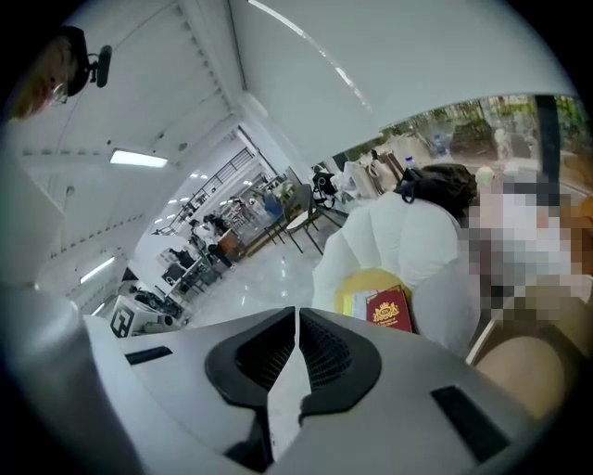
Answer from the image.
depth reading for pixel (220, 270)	3.36m.
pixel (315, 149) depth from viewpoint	1.57m.
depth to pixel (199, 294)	3.29m.
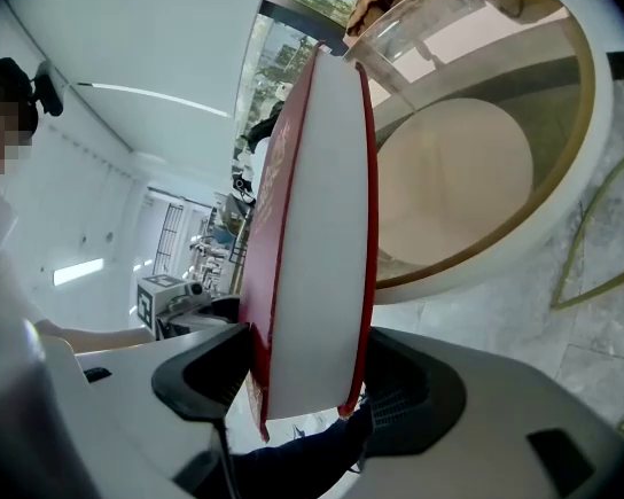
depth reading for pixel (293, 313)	0.07m.
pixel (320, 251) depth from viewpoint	0.07m.
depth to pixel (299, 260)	0.07m.
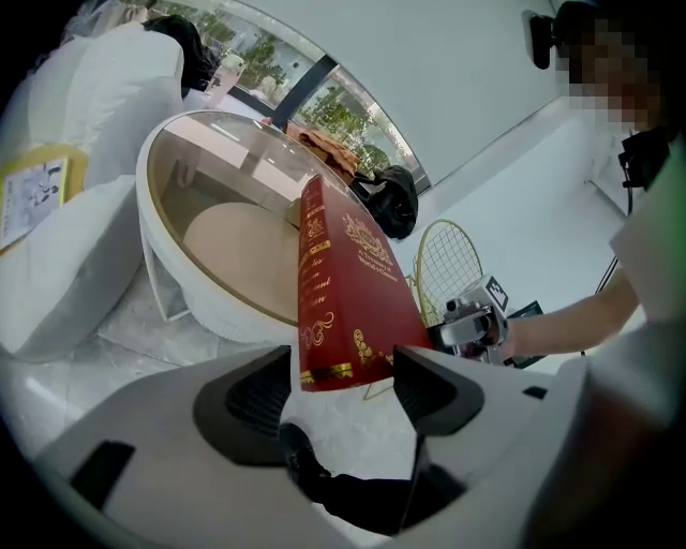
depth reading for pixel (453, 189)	0.80m.
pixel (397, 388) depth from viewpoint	0.08m.
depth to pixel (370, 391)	0.65m.
